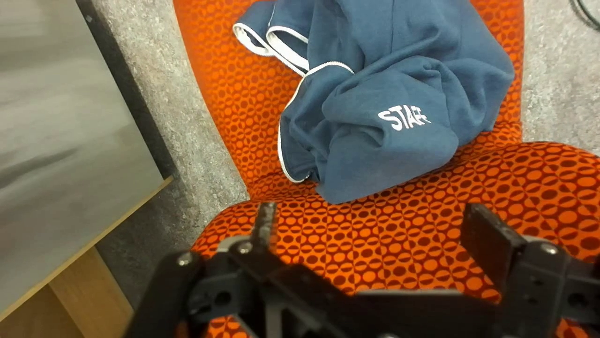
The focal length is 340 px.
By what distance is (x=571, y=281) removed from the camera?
11.1 cm

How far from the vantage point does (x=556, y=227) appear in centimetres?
28.6

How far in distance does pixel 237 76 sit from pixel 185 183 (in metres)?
0.784

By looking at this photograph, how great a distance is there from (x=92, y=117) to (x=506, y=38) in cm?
93.3

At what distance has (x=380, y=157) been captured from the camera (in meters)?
0.303

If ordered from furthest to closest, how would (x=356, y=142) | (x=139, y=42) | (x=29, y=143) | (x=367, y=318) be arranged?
(x=139, y=42) → (x=29, y=143) → (x=356, y=142) → (x=367, y=318)

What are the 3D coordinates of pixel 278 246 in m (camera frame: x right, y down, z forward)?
(-0.026, 0.085, 0.386)

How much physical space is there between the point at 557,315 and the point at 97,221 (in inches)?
37.21

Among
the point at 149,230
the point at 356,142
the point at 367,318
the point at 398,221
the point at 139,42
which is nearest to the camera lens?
the point at 367,318

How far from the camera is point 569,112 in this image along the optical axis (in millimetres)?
949

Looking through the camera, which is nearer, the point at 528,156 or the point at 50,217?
the point at 528,156

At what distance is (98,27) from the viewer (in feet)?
3.537

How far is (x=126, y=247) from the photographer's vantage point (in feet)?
4.615

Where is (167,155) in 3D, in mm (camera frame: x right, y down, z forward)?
(-473, -53, 1211)

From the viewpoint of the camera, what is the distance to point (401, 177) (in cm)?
33.9

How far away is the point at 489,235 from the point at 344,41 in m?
0.382

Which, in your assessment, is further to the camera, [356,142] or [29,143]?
[29,143]

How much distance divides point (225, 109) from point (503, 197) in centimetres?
42.0

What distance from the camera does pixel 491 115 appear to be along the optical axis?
0.472m

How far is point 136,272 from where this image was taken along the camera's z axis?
57.02 inches

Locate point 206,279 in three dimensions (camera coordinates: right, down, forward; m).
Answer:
(-0.030, 0.035, 0.109)

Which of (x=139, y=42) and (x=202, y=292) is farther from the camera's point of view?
(x=139, y=42)
